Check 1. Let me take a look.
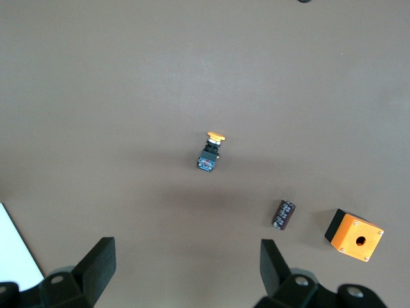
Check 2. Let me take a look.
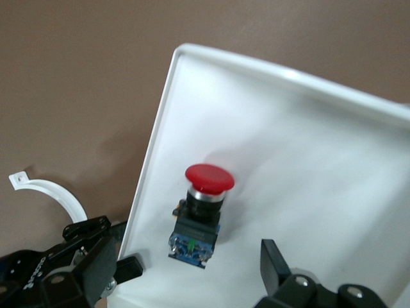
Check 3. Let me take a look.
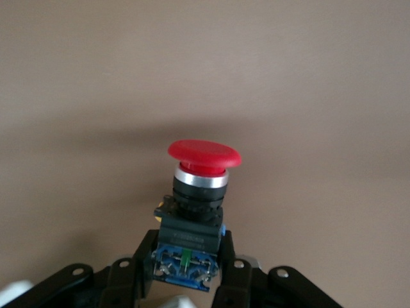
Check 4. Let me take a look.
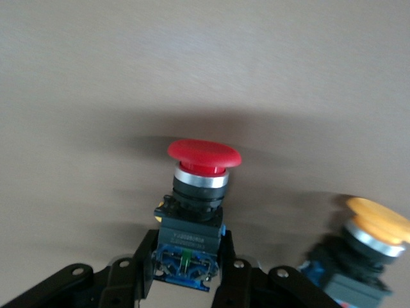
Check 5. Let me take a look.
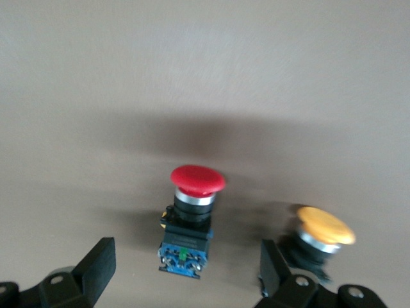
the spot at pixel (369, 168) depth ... 188 millimeters.
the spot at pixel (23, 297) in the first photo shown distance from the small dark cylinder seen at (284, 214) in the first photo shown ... 511 millimeters.
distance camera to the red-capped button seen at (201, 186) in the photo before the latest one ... 127 millimeters.
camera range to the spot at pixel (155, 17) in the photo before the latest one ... 141 millimeters.
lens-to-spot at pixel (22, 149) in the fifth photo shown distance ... 200 millimeters.
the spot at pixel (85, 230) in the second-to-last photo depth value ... 174 millimeters.
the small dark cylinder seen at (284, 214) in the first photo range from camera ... 545 millimeters.
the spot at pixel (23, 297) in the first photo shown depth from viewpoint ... 104 millimeters.
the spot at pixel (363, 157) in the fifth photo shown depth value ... 187 millimeters.
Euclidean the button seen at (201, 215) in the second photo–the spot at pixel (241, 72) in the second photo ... 120 millimeters.
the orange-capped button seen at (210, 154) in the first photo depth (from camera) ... 520 millimeters.
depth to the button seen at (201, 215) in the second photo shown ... 204 millimeters.
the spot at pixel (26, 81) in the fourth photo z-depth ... 153 millimeters.
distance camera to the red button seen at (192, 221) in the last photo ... 178 millimeters.
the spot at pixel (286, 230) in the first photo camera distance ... 579 millimeters.
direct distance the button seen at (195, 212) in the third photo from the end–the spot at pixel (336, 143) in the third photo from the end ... 259 millimeters.
